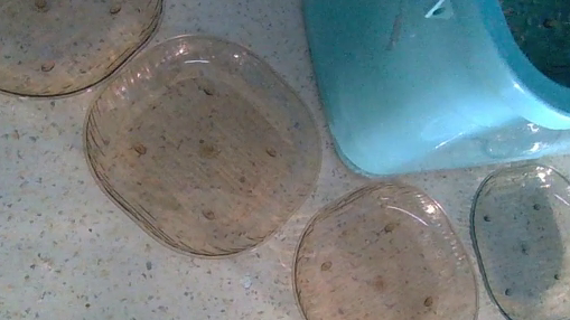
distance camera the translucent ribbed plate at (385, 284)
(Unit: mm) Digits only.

332

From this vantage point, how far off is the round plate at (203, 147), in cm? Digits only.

30.4

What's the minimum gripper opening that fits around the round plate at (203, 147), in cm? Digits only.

14.7

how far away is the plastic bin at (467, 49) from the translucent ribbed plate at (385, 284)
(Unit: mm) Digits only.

200

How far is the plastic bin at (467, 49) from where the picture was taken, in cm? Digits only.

17.6

